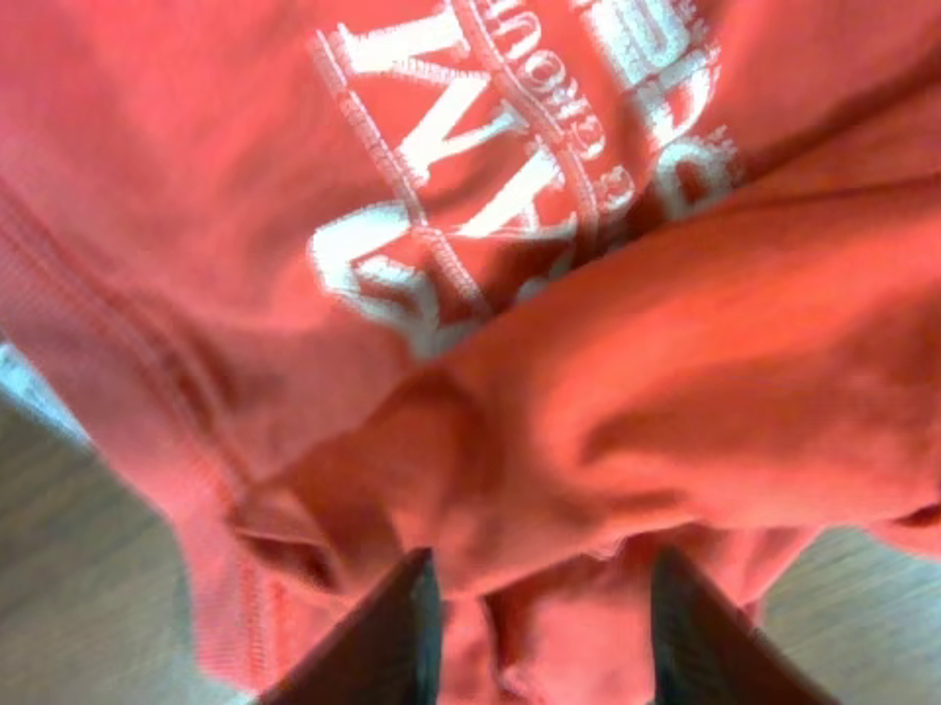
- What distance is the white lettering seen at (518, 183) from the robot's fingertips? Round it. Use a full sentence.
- The gap from the gripper tips to the white lettering seen at (518, 183) is around 8 cm.
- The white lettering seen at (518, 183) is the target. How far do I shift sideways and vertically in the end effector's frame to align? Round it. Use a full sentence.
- In the end effector's frame, pointing the fingers straight at the white lettering seen at (518, 183) calls for a shift of 1 cm to the left and 5 cm up.
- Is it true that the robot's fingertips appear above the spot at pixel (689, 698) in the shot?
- Yes.
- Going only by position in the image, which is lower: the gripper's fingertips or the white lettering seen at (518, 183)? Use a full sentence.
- In the image, the gripper's fingertips appear lower than the white lettering seen at (518, 183).
